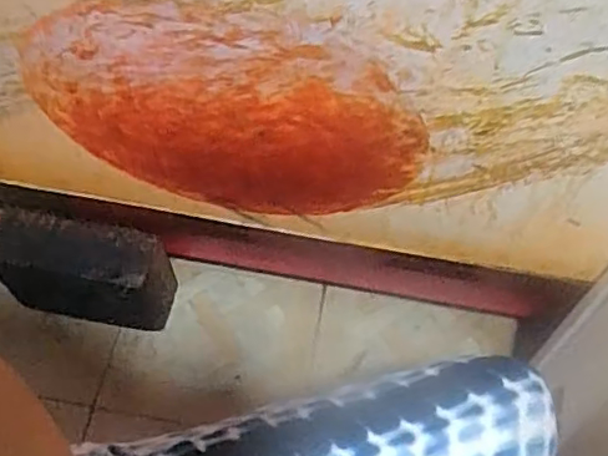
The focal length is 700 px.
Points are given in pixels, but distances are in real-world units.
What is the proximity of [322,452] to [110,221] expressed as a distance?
0.650 metres

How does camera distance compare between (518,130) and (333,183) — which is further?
(333,183)

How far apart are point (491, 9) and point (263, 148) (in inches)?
9.97

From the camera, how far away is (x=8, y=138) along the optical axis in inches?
27.75

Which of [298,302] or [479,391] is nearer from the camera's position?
[479,391]

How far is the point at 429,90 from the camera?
0.518 meters

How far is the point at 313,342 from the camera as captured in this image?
1122 mm

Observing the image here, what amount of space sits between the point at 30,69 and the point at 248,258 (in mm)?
527

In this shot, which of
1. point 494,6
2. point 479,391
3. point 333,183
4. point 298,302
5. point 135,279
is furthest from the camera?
point 298,302

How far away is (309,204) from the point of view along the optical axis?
2.284 ft

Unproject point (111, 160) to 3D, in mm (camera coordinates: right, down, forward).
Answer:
(-193, -68, 701)

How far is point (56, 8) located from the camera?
0.530 m

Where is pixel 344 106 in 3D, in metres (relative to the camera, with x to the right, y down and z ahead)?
(0.032, -0.097, 0.555)

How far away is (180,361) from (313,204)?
19.61 inches

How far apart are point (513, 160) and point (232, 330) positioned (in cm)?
65.6

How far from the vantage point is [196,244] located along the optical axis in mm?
1048

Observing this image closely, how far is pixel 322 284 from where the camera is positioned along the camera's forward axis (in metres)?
1.154

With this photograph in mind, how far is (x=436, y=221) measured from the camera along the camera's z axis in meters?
0.674

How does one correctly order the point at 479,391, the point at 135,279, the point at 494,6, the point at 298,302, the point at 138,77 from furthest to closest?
the point at 298,302
the point at 135,279
the point at 138,77
the point at 479,391
the point at 494,6

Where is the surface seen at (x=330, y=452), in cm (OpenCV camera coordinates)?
(1.7, 14.3, 44.5)

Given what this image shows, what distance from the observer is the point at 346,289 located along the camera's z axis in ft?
3.784

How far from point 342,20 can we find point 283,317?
0.717m

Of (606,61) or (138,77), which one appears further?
(138,77)
